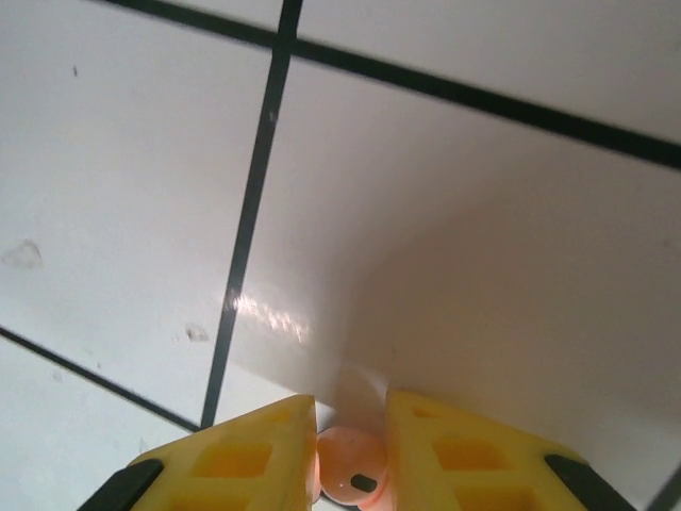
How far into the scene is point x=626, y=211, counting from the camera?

approximately 2.8 inches

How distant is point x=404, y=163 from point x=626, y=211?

approximately 1.5 inches

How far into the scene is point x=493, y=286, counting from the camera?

approximately 3.2 inches

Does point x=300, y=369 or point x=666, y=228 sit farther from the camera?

point x=300, y=369

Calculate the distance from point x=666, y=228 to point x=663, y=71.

approximately 1.0 inches

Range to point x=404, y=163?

approximately 3.1 inches

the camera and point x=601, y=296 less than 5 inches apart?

yes

